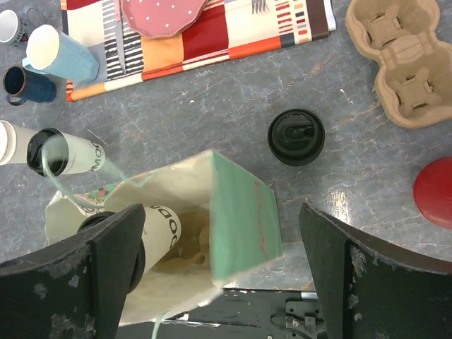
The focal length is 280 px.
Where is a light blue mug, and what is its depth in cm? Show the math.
Location: (60, 56)
Endpoints: (57, 76), (68, 36)
Size in the image = √((68 - 57)² + (76 - 36)²) = 41 px
Physical size ≈ 7.7 cm
Distance from the camera = focal length · physical size / size in the image = 280 · 7.7 / 41 = 52.6 cm
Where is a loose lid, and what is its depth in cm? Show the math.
Location: (296, 136)
Endpoints: (267, 137), (324, 137)
Size in the image = 324 - 267 = 57 px
Physical size ≈ 8.8 cm
Distance from the camera = focal length · physical size / size in the image = 280 · 8.8 / 57 = 43.2 cm
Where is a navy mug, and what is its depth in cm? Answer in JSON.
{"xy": [25, 83], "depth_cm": 56.5}
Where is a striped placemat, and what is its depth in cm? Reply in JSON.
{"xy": [212, 35], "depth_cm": 52.0}
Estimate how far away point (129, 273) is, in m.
0.127
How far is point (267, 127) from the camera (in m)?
0.486
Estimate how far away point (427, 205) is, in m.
0.374
